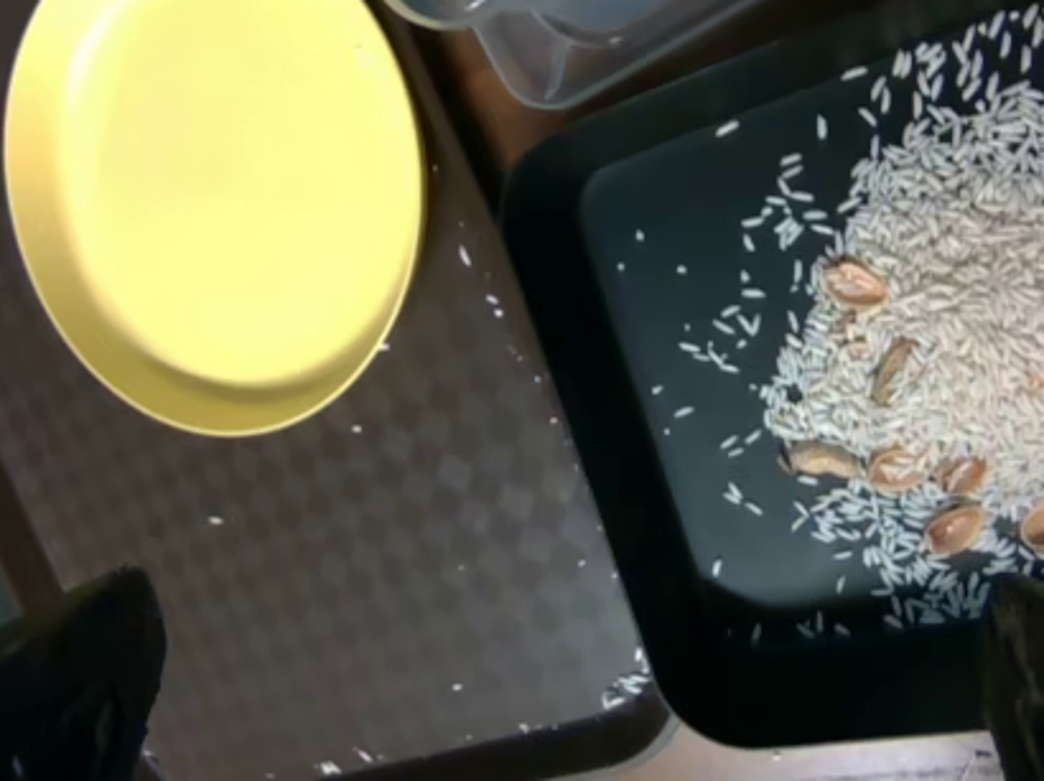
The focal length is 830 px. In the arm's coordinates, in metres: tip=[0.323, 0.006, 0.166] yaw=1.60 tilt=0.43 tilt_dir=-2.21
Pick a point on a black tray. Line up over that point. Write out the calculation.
Black tray: pixel (642, 174)
Spot straight below the gripper: (749, 365)
Error right in the picture: about -0.035 m
Error up in the picture: about 0.058 m
Picture right, in the arm's axes = (cos(yaw), sin(yaw)) = (cos(1.60), sin(1.60)) = (-0.029, 1.000)
Picture up, in the arm's axes = (-sin(yaw), cos(yaw)) = (-1.000, -0.029)
Move = error right * picture right + error up * picture up = -0.035 * (-0.029, 1.000) + 0.058 * (-1.000, -0.029) = (-0.057, -0.037) m
Target = tip + move = (0.323, 0.006) + (-0.057, -0.037) = (0.266, -0.031) m
Distance to move = sqrt((-0.057)^2 + (-0.037)^2) = 0.068 m
Lined up to begin with (within 0.02 m)? 0.068 >= 0.02, so no
